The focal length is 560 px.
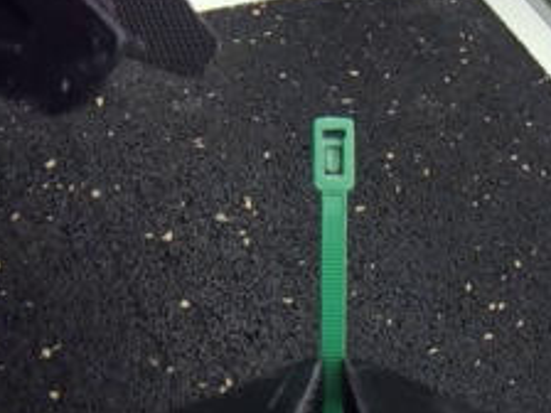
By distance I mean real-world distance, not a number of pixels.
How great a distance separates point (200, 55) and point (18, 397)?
0.202 m

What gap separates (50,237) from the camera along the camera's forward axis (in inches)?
11.39

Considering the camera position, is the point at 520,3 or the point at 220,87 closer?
the point at 220,87

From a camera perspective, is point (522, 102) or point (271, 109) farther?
point (522, 102)

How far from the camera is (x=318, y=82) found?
1.246 feet

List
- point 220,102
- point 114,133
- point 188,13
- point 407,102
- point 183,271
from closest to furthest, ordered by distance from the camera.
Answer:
point 188,13, point 183,271, point 114,133, point 220,102, point 407,102

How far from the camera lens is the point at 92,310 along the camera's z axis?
0.274m

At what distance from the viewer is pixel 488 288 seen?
31.9 centimetres

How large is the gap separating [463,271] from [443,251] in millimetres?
17

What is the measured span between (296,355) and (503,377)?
0.399 ft

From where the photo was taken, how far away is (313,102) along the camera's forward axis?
37.0 centimetres

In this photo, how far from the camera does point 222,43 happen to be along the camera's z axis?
0.383 metres

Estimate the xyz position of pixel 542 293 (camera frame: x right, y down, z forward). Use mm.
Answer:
(169, 55, 324)

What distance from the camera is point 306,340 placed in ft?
0.937

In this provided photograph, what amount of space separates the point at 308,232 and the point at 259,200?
3.4cm

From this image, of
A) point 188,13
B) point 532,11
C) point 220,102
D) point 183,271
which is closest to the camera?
point 188,13

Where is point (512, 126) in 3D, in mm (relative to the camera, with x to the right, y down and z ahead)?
(179, -62, 395)

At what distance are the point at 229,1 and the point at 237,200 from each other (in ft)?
0.616

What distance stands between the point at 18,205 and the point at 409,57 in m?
0.297

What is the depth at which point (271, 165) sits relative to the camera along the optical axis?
0.337 metres

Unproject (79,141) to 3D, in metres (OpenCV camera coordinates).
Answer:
(-0.119, -0.039, 0.323)

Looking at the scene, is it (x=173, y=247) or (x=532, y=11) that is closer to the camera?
(x=173, y=247)

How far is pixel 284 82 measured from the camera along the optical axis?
0.374 meters
